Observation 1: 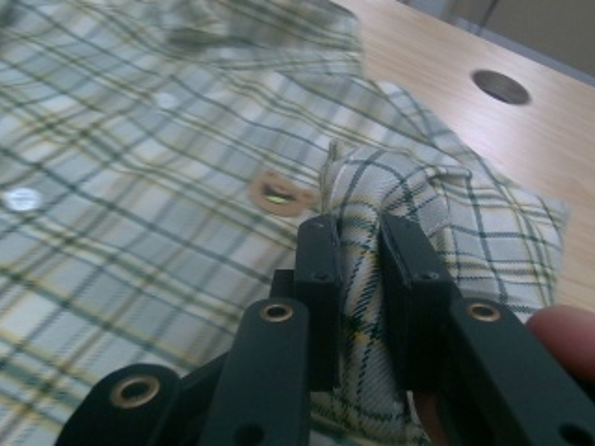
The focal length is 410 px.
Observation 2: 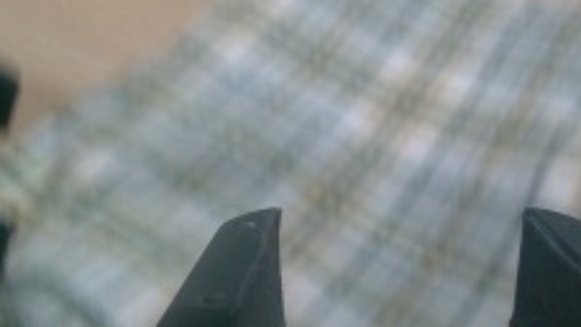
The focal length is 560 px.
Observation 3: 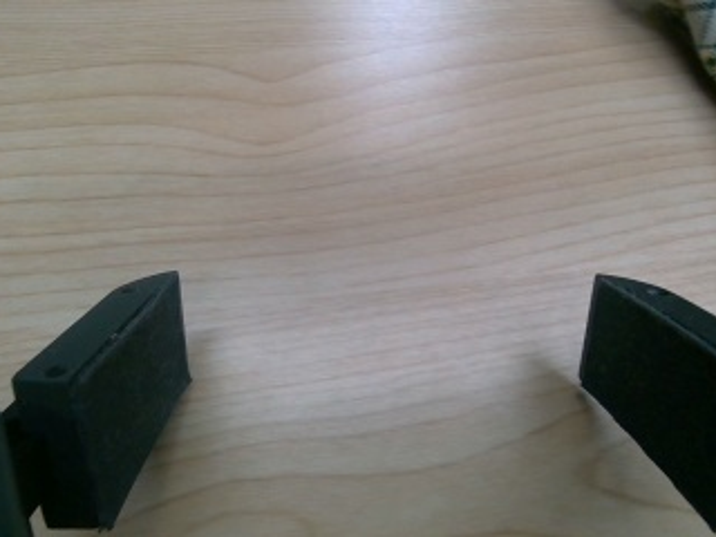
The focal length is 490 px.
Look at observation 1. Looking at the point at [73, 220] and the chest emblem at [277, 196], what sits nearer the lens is the point at [73, 220].
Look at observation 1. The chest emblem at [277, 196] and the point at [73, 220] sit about 7.9 cm from each other.
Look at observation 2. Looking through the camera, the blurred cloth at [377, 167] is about 17.5 cm away.
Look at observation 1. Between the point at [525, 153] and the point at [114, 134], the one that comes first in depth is the point at [114, 134].
